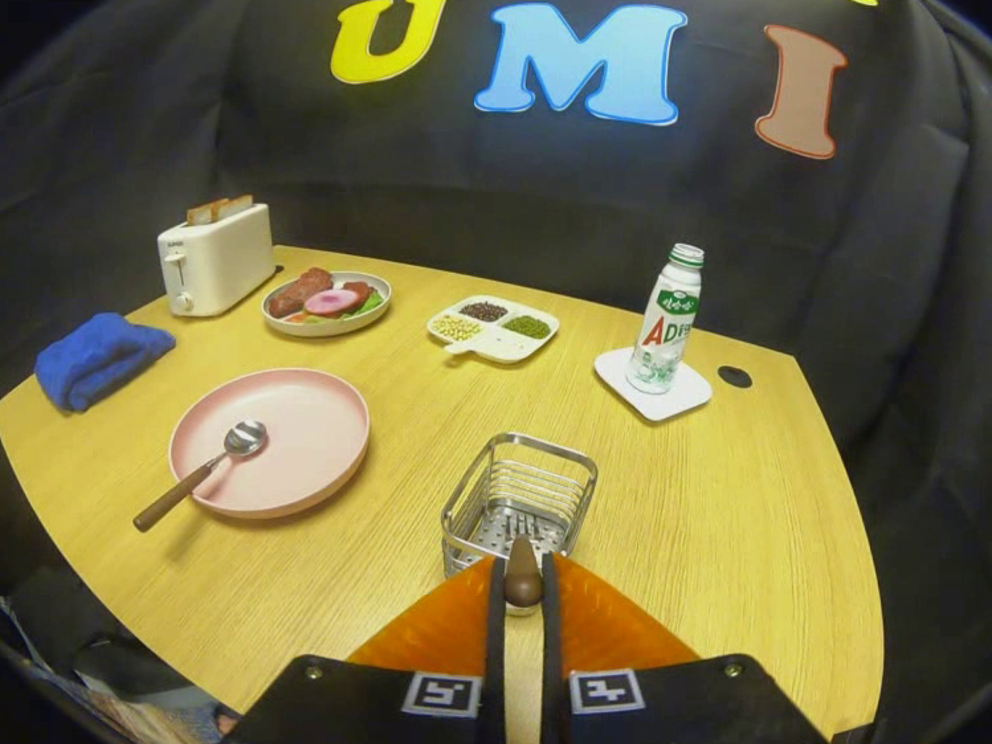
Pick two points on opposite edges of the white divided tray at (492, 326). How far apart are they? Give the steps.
Actual size: about 17.4 cm
Edge pixels: (430, 318), (552, 338)
Apparent size = sqrt((552 - 430)^2 + (338 - 318)^2) = 124 px
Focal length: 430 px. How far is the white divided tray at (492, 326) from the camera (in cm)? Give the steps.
Depth = focal length * actual size / apparent size = 430 * 17.4 / 124 = 60.3 cm
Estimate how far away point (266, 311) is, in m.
0.559
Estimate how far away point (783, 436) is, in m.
0.468
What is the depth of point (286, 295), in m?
0.590
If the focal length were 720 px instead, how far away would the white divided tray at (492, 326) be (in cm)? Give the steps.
Depth = focal length * actual size / apparent size = 720 * 17.4 / 124 = 101.0 cm
